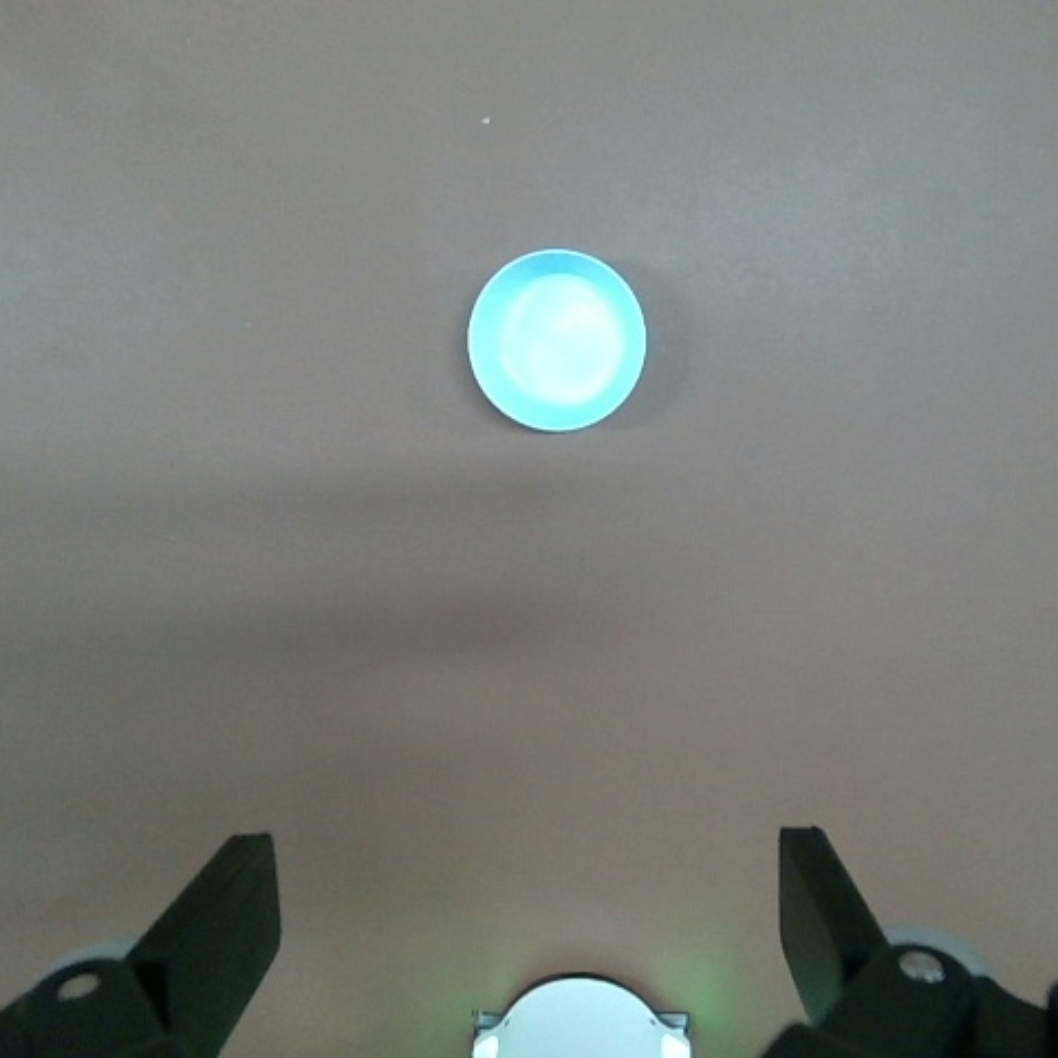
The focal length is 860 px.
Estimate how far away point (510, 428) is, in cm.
63.1
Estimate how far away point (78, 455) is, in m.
0.652
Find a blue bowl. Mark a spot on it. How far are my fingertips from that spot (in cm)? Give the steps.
Where the fingertips would meet: pixel (529, 843), depth ≈ 16.4 cm
Blue bowl: pixel (558, 340), depth ≈ 60.6 cm
Ahead = object depth - fingertip depth = 60.6 - 16.4 = 44.2 cm
Right of the fingertips ≈ -0.8 cm
Down from the fingertips ≈ -19.6 cm
Distance = √(ahead² + right² + down²) = √(44.2² + (-0.8)² + (-19.6)²) = 48.4 cm
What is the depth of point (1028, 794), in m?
0.678
